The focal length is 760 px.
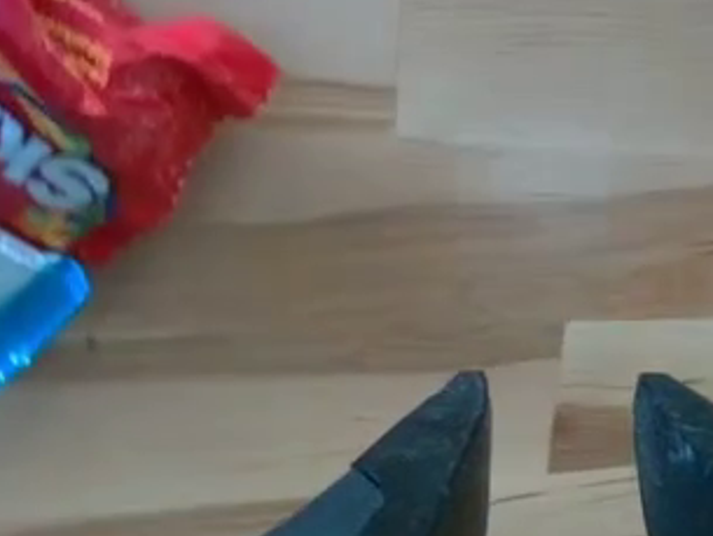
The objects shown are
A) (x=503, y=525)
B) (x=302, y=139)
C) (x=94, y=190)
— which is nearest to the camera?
(x=94, y=190)

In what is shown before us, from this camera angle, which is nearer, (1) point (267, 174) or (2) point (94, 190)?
(2) point (94, 190)

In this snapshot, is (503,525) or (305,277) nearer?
(305,277)

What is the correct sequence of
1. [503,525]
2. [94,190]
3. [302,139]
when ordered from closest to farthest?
1. [94,190]
2. [302,139]
3. [503,525]

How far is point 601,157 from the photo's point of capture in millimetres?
183

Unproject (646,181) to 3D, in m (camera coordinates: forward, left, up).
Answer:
(0.186, -0.074, 0.022)

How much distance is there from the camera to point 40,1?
0.139 m

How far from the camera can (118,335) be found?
0.176m

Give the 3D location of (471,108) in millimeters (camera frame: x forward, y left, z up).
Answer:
(175, -27, 37)

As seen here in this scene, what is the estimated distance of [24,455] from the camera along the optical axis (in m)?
0.180

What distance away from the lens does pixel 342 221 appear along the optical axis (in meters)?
0.177

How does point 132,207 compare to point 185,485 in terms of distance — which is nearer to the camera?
point 132,207

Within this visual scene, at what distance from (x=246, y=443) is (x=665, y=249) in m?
0.117

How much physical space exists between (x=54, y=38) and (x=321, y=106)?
0.053 metres

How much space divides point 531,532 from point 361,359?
7.4 centimetres

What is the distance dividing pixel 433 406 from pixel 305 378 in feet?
0.321

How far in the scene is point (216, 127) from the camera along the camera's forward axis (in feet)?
0.549

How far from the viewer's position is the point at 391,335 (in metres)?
0.186

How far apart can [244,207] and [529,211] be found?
6.7 centimetres

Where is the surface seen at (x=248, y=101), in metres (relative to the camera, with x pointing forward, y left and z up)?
(0.151, 0.020, 0.032)

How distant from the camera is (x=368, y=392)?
0.618 ft

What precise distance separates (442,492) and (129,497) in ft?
0.444

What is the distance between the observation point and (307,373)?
0.607 feet
